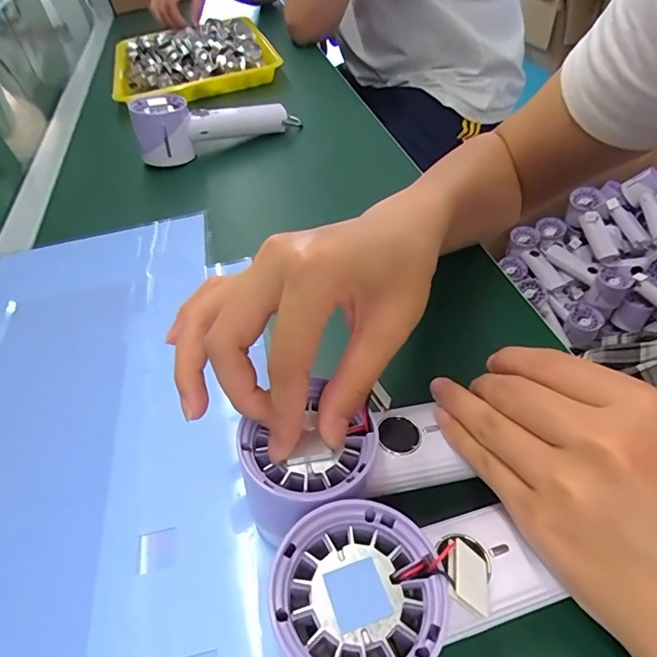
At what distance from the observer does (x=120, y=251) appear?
1.436ft

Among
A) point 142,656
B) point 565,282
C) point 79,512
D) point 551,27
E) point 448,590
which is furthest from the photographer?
point 551,27

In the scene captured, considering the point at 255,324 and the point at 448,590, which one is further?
the point at 255,324

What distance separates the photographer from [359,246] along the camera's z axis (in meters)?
0.194

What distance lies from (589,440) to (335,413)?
0.319 feet

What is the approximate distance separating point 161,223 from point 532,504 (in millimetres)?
394

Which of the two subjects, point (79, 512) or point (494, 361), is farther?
point (79, 512)

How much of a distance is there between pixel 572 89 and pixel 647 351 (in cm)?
21.9

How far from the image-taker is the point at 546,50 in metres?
2.170

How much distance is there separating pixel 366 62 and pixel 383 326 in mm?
936

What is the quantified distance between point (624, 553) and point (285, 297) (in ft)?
0.486

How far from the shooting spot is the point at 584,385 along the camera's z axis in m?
0.178

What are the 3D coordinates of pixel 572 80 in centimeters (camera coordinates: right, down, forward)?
(15.3, -15.5, 28.8)

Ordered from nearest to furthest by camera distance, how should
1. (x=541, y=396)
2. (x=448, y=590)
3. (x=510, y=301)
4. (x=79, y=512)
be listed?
(x=448, y=590)
(x=541, y=396)
(x=79, y=512)
(x=510, y=301)

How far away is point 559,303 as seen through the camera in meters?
0.956

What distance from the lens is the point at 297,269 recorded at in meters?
0.182

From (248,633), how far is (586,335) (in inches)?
35.83

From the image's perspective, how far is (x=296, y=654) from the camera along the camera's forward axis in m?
0.152

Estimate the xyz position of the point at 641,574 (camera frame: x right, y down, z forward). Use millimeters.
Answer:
(102, 80, 150)

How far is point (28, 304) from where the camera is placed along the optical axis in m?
0.375

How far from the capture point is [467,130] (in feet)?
3.015

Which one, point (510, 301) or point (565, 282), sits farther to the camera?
point (565, 282)

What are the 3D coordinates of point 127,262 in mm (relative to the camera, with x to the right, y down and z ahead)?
(-187, -61, 428)
